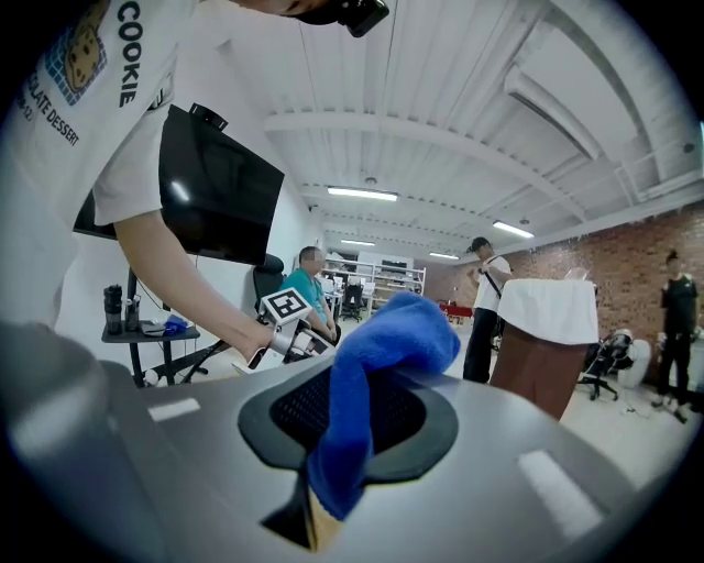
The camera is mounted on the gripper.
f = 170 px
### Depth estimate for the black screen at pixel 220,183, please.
28.7 in

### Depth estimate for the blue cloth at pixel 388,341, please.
3.3 in

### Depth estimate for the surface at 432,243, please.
186.6 in

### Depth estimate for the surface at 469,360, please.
51.8 in

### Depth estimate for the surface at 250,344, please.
8.6 in

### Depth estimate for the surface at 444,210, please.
129.9 in

